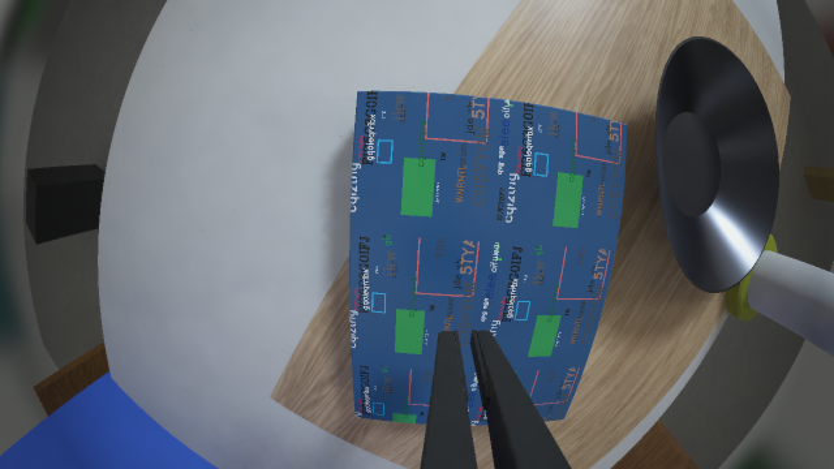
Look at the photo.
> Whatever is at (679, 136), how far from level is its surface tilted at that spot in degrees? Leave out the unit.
0
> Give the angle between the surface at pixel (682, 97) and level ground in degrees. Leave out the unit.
42
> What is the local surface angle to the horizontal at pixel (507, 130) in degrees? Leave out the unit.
0
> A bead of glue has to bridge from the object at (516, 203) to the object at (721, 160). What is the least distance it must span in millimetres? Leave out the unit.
16
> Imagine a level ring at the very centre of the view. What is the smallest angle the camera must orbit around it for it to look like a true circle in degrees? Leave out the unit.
11
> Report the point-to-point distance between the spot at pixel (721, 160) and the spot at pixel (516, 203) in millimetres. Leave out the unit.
203
